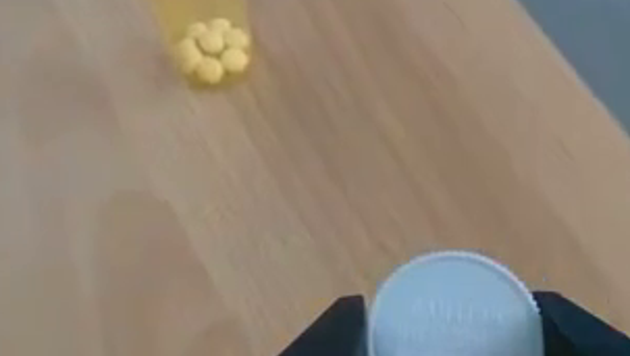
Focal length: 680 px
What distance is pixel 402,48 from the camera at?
0.190 meters.
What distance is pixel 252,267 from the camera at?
0.166 meters.
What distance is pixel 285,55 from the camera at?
0.190 meters.
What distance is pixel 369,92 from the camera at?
0.184 meters.
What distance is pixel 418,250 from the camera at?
0.166 meters.
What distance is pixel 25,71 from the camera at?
0.189 meters.
